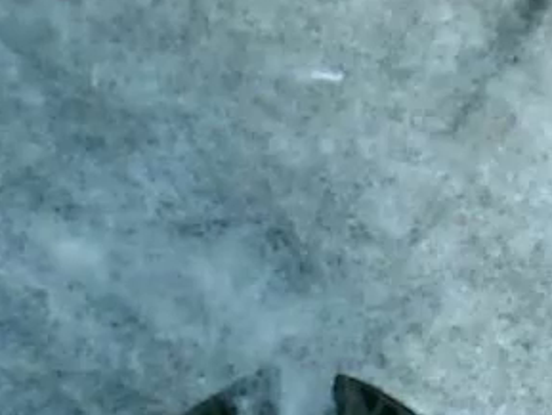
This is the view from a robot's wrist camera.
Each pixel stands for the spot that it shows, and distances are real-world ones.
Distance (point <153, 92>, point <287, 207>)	0.027m
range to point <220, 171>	0.133m
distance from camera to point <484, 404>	0.132m
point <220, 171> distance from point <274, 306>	0.022m
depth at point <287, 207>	0.133m
